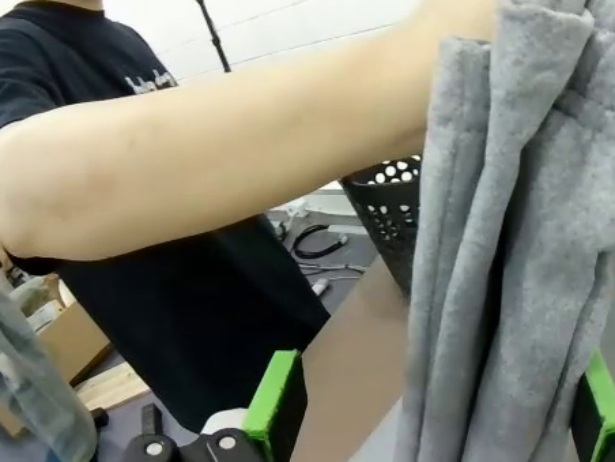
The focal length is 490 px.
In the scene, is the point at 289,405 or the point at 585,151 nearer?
the point at 585,151

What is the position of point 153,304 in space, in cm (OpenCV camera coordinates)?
(-18.1, 8.7, 55.5)

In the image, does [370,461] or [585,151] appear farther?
[370,461]

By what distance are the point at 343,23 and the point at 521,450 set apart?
2.040 metres

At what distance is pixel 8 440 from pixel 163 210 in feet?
8.499

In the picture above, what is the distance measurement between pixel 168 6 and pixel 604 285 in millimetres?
2831

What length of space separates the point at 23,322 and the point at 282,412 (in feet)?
6.336

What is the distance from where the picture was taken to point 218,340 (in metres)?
0.602

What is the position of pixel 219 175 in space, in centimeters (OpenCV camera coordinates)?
(-4.0, -2.5, 22.1)

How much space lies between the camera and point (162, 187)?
23.0 cm

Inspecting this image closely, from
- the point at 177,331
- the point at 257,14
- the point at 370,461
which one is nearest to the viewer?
the point at 370,461

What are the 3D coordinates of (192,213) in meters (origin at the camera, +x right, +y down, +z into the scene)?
(-0.056, -0.008, 0.236)

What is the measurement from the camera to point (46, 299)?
288.5cm

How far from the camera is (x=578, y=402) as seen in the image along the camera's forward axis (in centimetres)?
11.8

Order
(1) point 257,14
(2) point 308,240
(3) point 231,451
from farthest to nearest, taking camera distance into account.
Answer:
1. (2) point 308,240
2. (1) point 257,14
3. (3) point 231,451

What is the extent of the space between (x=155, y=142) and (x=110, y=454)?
206.9 centimetres

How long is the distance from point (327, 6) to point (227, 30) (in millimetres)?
640

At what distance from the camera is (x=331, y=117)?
0.201m

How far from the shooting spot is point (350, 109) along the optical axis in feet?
0.649

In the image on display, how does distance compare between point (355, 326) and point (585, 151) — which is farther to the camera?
point (355, 326)

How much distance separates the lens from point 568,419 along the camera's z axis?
12.4 cm

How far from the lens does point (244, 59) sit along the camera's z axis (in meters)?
2.401

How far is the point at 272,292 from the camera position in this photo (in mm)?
651
